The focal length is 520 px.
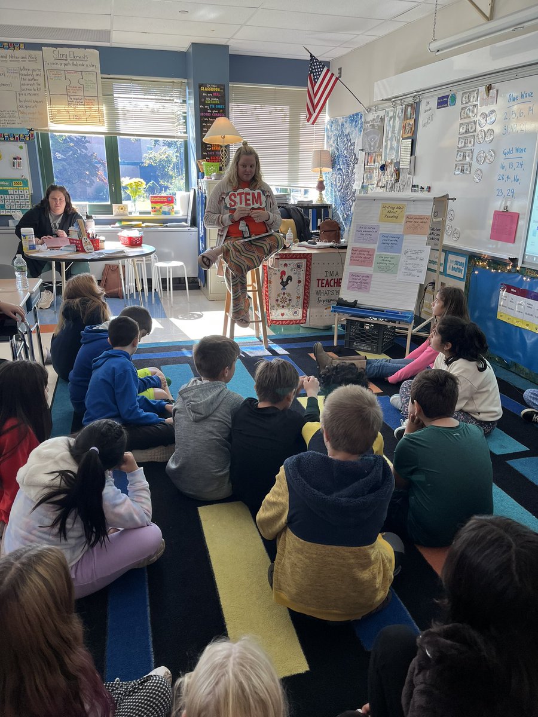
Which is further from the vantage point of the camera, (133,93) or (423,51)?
(133,93)

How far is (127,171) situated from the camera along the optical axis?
21.6 ft

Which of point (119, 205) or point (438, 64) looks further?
point (119, 205)

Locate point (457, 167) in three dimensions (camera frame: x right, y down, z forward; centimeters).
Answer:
(159, -161, 436)

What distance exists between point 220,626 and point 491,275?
3.52 metres

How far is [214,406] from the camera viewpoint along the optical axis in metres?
2.24

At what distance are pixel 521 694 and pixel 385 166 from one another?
534 cm

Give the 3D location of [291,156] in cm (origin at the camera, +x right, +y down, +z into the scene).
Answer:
(30, -273, 702)

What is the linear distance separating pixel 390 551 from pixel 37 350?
10.9 feet

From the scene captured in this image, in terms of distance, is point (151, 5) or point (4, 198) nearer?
point (151, 5)

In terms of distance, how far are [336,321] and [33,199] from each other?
408cm

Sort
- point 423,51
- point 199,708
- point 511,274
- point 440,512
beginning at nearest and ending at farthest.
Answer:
point 199,708
point 440,512
point 511,274
point 423,51

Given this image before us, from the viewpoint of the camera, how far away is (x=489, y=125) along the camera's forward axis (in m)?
3.95

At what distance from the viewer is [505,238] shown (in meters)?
3.91

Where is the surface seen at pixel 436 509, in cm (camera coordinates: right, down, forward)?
(63, 57, 194)

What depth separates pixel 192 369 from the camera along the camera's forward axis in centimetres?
392

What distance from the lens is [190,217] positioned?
21.9ft

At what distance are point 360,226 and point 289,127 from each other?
312cm

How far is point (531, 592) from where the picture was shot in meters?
0.85

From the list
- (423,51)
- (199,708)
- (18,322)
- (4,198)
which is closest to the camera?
(199,708)

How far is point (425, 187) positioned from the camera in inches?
190

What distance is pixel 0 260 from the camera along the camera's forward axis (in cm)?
602

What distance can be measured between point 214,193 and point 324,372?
5.63 feet
